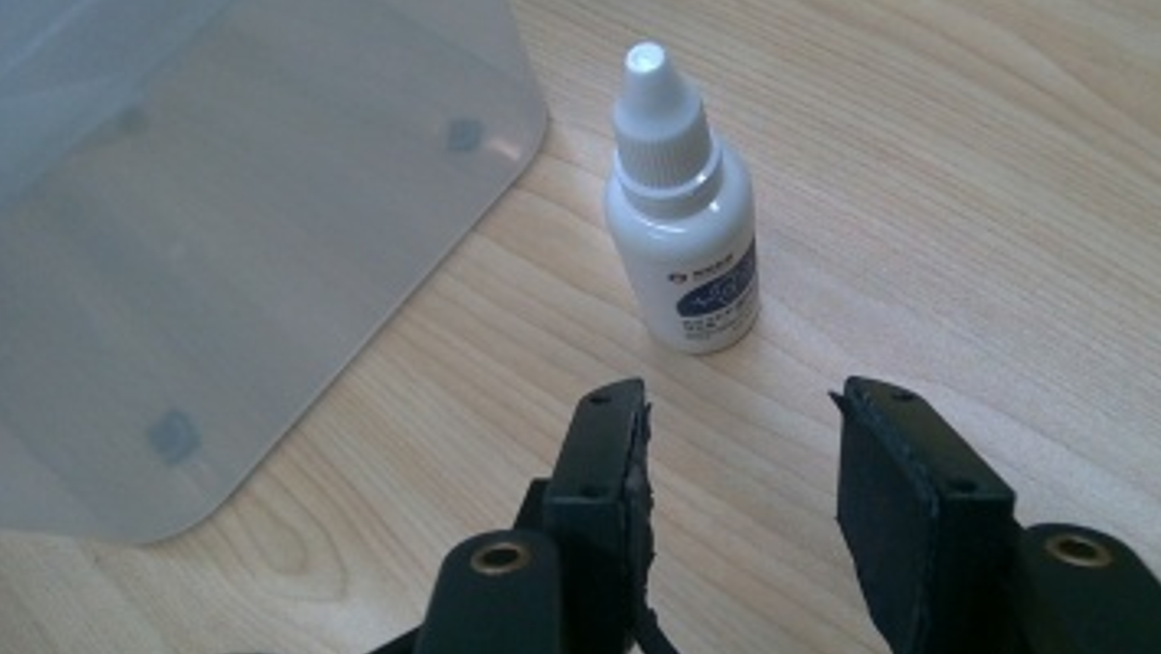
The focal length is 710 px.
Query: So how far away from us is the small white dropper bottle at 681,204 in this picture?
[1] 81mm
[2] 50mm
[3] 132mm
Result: 3
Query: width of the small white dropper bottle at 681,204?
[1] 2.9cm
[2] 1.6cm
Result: 1
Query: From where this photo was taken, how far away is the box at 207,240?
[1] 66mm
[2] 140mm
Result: 2
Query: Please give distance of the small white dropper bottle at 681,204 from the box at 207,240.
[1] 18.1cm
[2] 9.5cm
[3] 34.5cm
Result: 2
